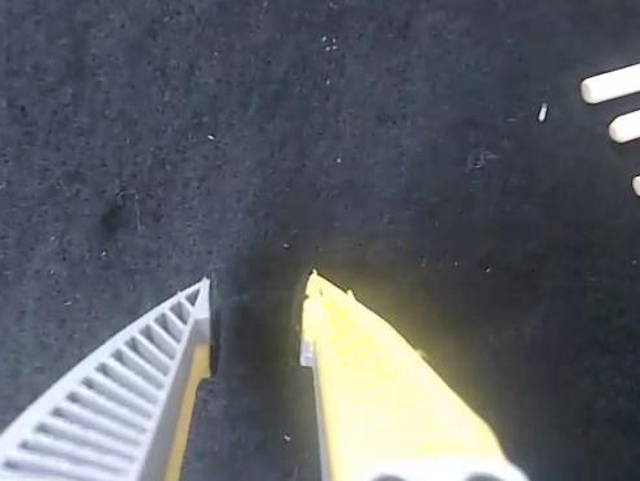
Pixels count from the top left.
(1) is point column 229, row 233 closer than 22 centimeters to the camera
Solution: yes
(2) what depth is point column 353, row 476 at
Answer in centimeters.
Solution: Approximately 7.9 centimeters.
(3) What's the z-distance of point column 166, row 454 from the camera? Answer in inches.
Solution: Looks like 3.6 inches.
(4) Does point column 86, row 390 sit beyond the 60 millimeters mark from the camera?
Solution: yes
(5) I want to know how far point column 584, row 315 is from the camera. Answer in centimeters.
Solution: 14.1 centimeters or so.
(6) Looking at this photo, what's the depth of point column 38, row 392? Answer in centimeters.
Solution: Depth: 13.7 centimeters.
